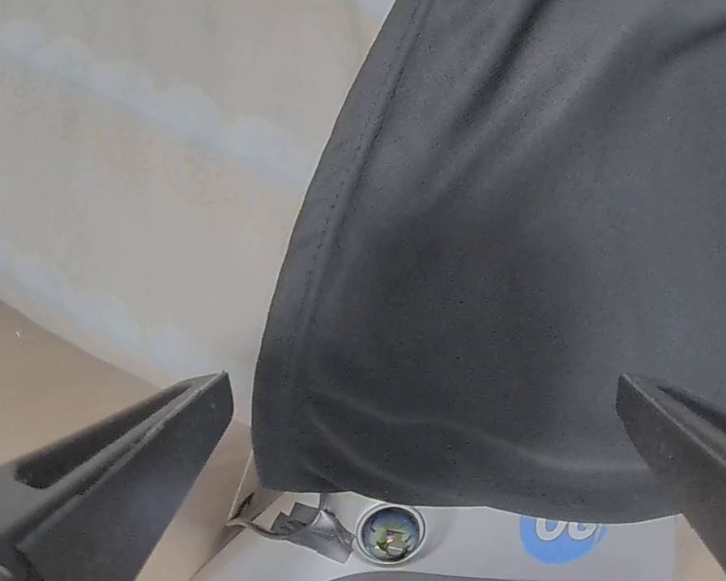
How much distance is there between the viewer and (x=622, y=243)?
150mm

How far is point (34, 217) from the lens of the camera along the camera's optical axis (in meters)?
0.13

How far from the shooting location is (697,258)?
0.508ft

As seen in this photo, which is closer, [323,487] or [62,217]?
[62,217]

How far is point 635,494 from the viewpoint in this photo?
0.17 m

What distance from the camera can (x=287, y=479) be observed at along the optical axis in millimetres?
155

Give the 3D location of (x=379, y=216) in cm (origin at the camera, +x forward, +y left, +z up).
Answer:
(14.0, -0.5, 2.4)

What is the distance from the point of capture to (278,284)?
0.458 feet

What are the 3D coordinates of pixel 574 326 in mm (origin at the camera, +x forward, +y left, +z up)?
(149, -78, -17)

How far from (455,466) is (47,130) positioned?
19.3 cm

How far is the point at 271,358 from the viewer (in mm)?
141

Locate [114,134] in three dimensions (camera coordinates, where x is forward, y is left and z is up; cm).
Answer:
(13.2, 8.9, 5.0)

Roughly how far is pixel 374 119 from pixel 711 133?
17.0 centimetres

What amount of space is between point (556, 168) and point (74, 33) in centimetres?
19.6

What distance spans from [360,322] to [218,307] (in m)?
0.05

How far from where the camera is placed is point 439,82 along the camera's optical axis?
0.14 meters

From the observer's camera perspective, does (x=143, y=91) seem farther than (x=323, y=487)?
No

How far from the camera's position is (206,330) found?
14.2 centimetres

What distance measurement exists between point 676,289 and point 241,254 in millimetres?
175

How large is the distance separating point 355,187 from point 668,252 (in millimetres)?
136
